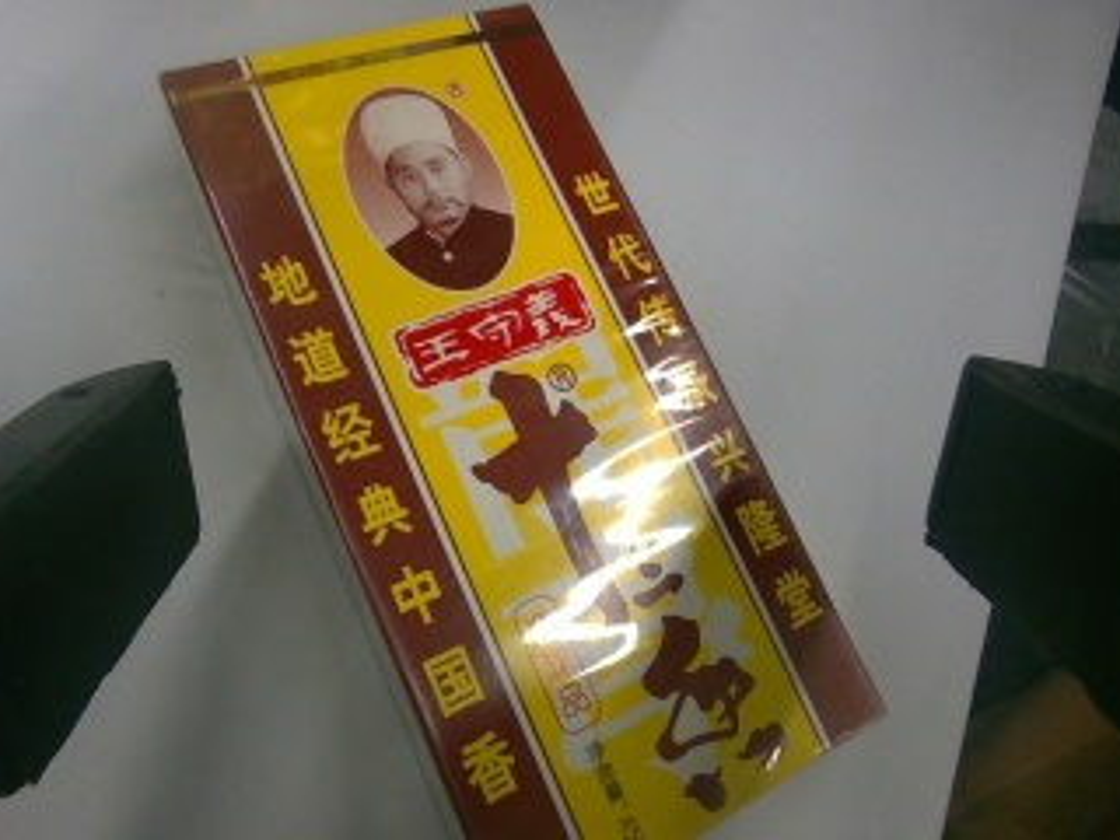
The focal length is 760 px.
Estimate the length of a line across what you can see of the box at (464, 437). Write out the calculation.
Actual span ≈ 5.7 cm
Endpoints: (331, 503), (690, 328)
Span in the image = sqrt((690 - 331)^2 + (503 - 328)^2) = 399 px
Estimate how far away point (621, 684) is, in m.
0.095
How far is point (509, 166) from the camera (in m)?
0.112
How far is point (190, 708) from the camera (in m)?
0.103
